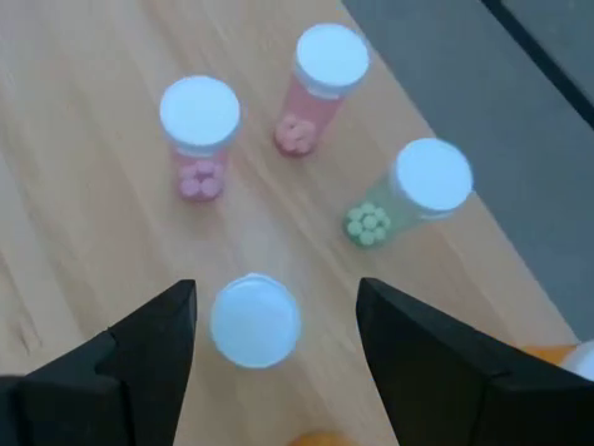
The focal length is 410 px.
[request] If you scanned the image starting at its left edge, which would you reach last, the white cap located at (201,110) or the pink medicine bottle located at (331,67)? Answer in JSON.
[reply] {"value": "the pink medicine bottle"}
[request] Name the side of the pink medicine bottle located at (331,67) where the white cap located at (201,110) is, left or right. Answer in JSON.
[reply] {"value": "left"}
